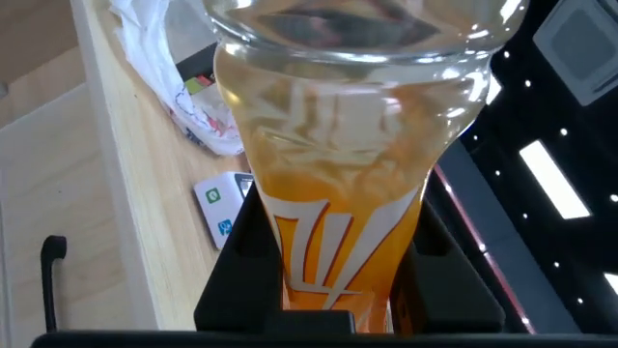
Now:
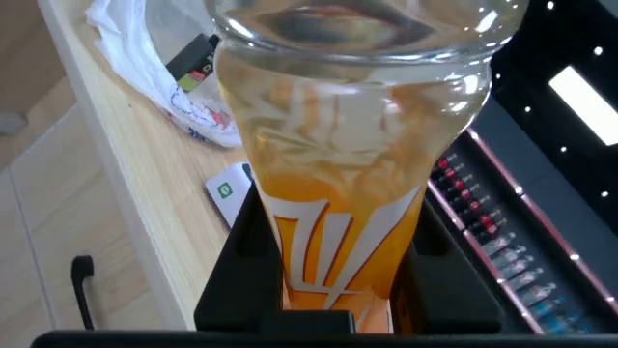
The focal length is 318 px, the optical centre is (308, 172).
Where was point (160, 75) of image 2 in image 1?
[169, 73]
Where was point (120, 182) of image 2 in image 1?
[114, 167]
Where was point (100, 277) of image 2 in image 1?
[71, 261]
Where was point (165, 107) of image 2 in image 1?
[168, 104]
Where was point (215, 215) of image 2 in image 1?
[199, 218]
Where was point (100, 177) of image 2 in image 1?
[95, 159]
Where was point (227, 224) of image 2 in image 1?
[209, 230]
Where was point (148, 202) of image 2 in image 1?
[138, 193]
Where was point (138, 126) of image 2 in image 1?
[140, 117]
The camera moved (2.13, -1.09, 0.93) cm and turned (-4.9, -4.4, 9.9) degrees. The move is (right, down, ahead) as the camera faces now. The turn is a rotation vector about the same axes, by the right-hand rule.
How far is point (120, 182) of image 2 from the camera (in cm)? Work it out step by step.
Same point in image 1: (114, 167)
Lens distortion: small
Without the rotation = (114, 167) rotated by (4.9, 4.4, -9.9) degrees = (146, 171)
Disparity in x = 146 − 120 = 26 px
Pixels from centre = 146 − 308 = -162 px
Depth = (focal length × move right − pixels from centre × move ahead) / disparity = (318 × 2.13 − (-162) × 0.93) / 26 = (677.34 − (-150.66)) / 26 = 828 / 26 = 31.8 cm
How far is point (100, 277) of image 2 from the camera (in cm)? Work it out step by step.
Same point in image 1: (71, 261)
Lens distortion: small
Without the rotation = (71, 261) rotated by (4.9, 4.4, -9.9) degrees = (127, 263)
Disparity in x = 127 − 100 = 27 px
Pixels from centre = 127 − 308 = -181 px
Depth = (focal length × move right − pixels from centre × move ahead) / disparity = (318 × 2.13 − (-181) × 0.93) / 27 = (677.34 − (-168.33)) / 27 = 845.67 / 27 = 31.3 cm
